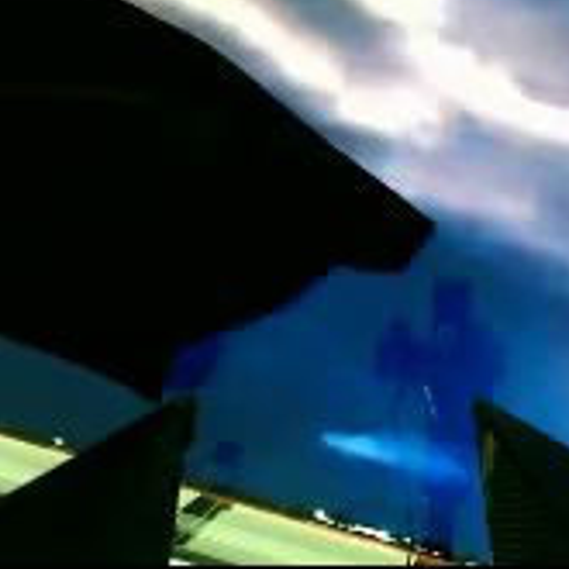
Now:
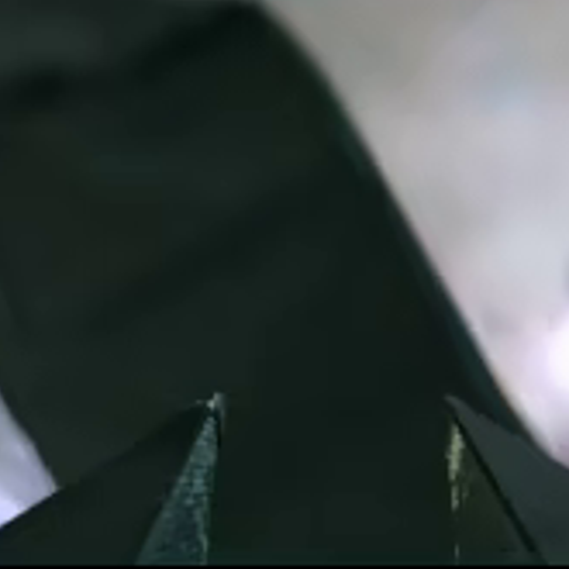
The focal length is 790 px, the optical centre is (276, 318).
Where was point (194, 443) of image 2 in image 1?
on the gripper
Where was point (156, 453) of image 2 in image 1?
on the gripper
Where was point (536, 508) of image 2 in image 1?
on the gripper
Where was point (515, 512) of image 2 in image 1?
on the gripper
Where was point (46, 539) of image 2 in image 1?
on the gripper
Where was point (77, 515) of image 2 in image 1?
on the gripper
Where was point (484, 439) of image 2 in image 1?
on the gripper
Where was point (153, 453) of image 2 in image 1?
on the gripper
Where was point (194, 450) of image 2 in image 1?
on the gripper
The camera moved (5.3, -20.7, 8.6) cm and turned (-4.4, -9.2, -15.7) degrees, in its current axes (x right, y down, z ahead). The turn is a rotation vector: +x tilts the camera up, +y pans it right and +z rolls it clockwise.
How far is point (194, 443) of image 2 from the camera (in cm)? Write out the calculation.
Same point in image 1: it moves with the camera, so can't triangulate
Depth ≈ 14.7 cm
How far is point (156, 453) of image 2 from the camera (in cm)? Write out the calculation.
Same point in image 1: it moves with the camera, so can't triangulate
Depth ≈ 14.0 cm
